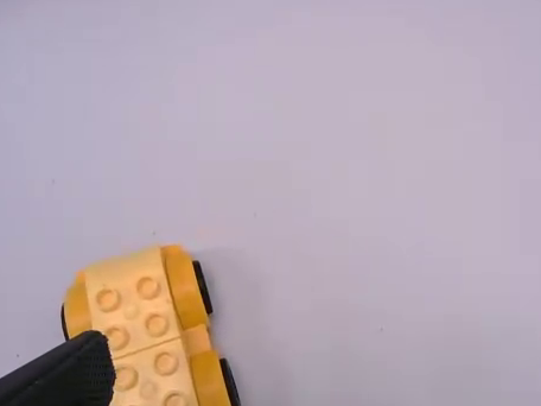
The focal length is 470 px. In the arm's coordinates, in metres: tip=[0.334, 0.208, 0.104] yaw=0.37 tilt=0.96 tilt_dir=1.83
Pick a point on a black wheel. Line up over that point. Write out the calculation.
Black wheel: at (230, 386)
Where the gripper would land: (289, 402)
Offset right in the picture ≈ -0.028 m
Offset up in the picture ≈ 0.005 m
Picture right, in the arm's axes = (cos(yaw), sin(yaw)) = (cos(0.37), sin(0.37)) = (0.932, 0.362)
Picture up, in the arm's axes = (-sin(yaw), cos(yaw)) = (-0.362, 0.932)
Move = offset right · picture right + offset up · picture up = -0.028 · (0.932, 0.362) + 0.005 · (-0.362, 0.932) = (-0.028, -0.005) m
Goal = tip + move = (0.334, 0.208) + (-0.028, -0.005) = (0.306, 0.203) m
Distance to move = √((-0.028)² + (-0.005)²) = 0.028 m
Lined up before moving (within 0.02 m)? 0.028 ≥ 0.02, so no
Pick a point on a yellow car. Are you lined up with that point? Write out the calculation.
Yellow car: at (176, 404)
Where the gripper would land: (289, 402)
Offset right in the picture ≈ -0.046 m
Offset up in the picture ≈ -0.003 m
Picture right, in the arm's axes = (cos(yaw), sin(yaw)) = (cos(0.37), sin(0.37)) = (0.932, 0.362)
Picture up, in the arm's axes = (-sin(yaw), cos(yaw)) = (-0.362, 0.932)
Move = offset right · picture right + offset up · picture up = -0.046 · (0.932, 0.362) + (-0.003) · (-0.362, 0.932) = (-0.042, -0.019) m
Goal = tip + move = (0.334, 0.208) + (-0.042, -0.019) = (0.292, 0.189) m
Distance to move = √((-0.042)² + (-0.019)²) = 0.046 m
Lined up (within 0.02 m)? 0.046 ≥ 0.02, so no
